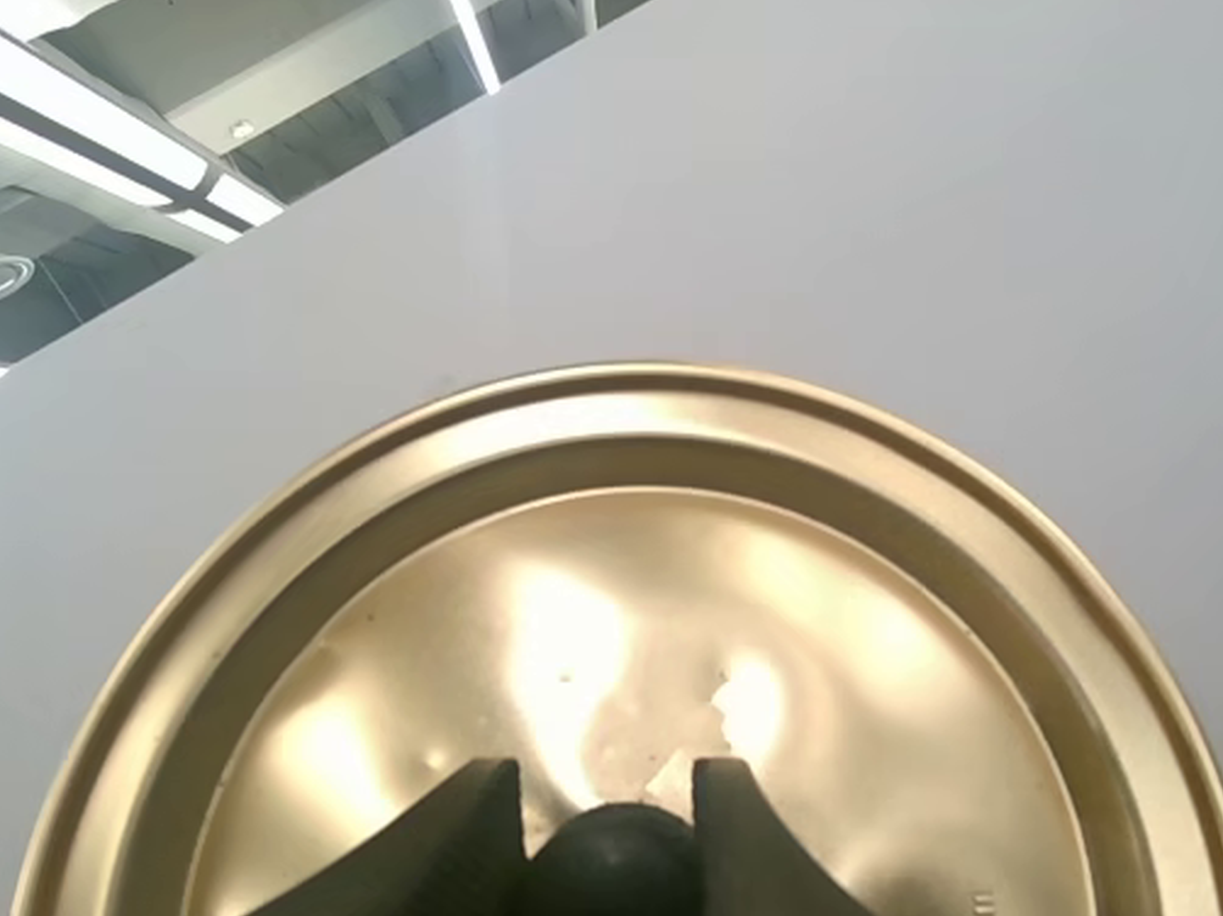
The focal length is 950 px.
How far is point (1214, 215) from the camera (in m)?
0.236
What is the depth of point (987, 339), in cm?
22.9
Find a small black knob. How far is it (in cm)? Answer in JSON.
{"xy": [607, 905], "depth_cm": 11.4}
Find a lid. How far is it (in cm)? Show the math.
Location: (607, 576)
Opposite edges: (125, 658), (1222, 792)
Span in pixels = sqrt((1222 - 125)**2 + (792 - 658)**2) = 1105 px
Physical span ~ 16.0 cm
Distance from the camera = focal length * physical span / span in pixels = 950 * 16.0 / 1105 = 13.8 cm
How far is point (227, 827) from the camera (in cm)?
14.6
